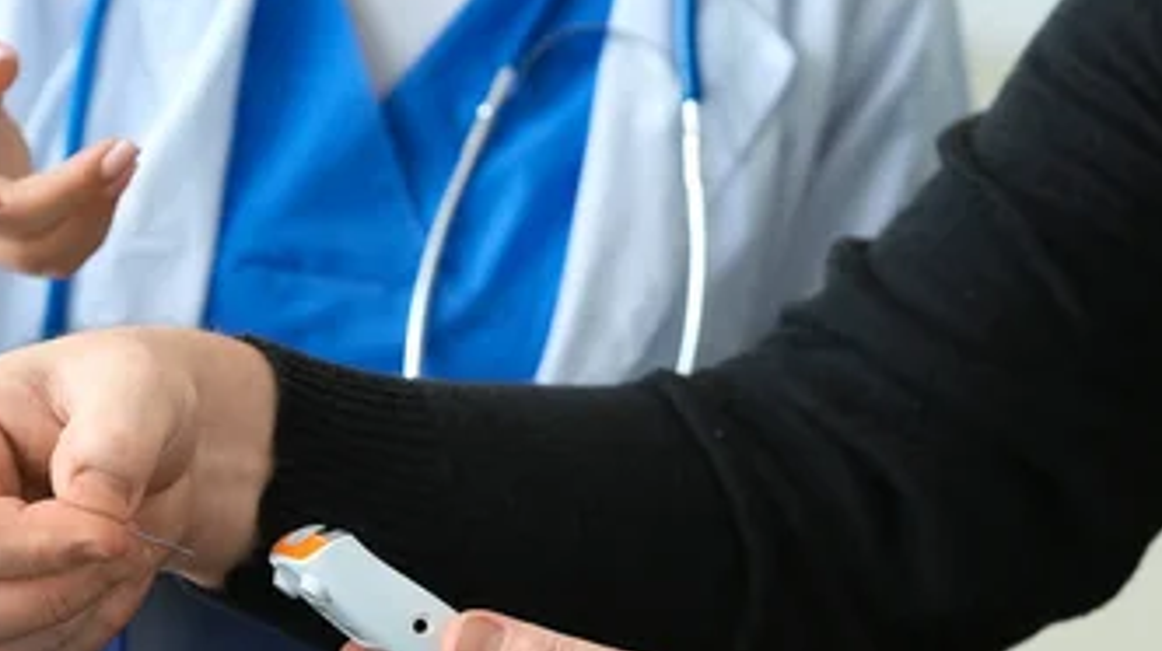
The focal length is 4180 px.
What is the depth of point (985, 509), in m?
1.413
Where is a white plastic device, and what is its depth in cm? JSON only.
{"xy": [383, 617], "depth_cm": 113.4}
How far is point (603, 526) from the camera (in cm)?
132.1
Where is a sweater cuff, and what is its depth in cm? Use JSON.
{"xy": [337, 460], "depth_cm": 127.9}
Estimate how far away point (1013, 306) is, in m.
1.408
